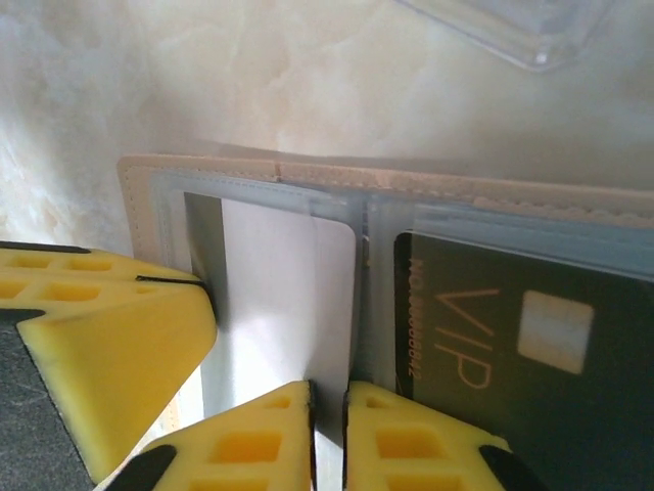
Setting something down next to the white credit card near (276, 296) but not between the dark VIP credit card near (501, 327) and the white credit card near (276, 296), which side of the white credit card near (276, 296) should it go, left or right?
left
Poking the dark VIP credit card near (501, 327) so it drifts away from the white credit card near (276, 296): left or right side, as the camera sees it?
left
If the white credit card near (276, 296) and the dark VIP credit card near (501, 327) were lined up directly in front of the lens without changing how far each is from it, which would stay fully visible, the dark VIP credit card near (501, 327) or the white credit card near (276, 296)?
the dark VIP credit card
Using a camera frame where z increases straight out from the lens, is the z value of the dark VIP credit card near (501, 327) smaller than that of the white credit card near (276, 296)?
yes
